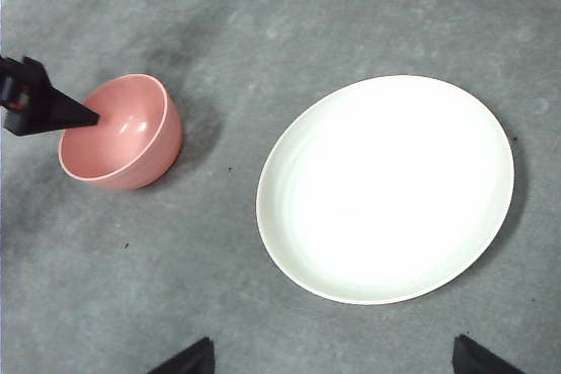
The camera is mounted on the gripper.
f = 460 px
Prompt: If the bowl at column 123, row 152 were knocked straight sideways toward the closer of the photo's left and right edges, which edge would it head for, left or right?
Response: left

Prompt: With columns numbered from the right edge, is the column shift that would bring the white plate at column 386, row 187 to the centre positive or negative?
Response: positive

